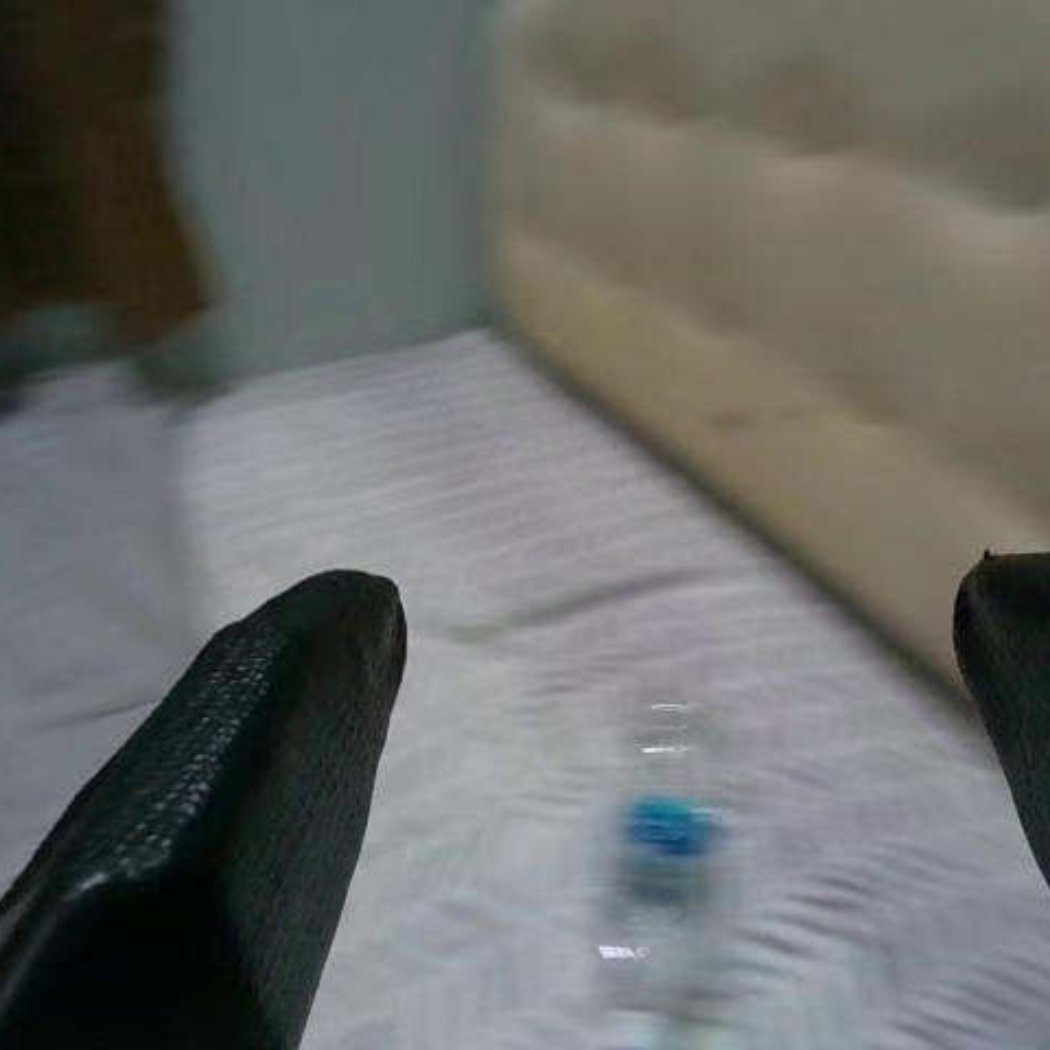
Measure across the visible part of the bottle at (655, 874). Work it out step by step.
Physical size ≈ 6.6 cm
Endpoints: (608, 869), (723, 883)
Size in the image = √((723 − 608)² + (883 − 869)²) = 116 px
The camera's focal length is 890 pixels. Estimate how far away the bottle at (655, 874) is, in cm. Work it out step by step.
Depth = focal length × physical size ÷ size in the image = 890 × 6.6 ÷ 116 = 50.6 cm
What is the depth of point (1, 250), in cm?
83.3
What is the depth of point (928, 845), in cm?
52.3
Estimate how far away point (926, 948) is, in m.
0.474
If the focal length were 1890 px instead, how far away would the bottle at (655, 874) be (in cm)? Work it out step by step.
Depth = focal length × physical size ÷ size in the image = 1890 × 6.6 ÷ 116 = 107.5 cm
